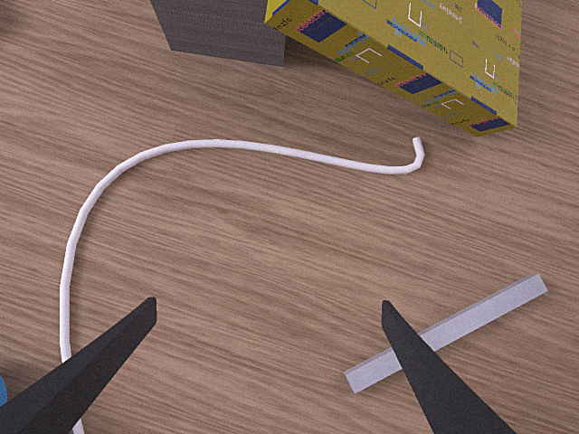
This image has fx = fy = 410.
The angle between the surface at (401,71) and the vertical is 0°.
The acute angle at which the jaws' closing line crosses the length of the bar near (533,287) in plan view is 27°.
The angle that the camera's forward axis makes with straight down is 9°.
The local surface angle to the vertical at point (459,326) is 90°.
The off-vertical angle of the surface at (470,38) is 58°.
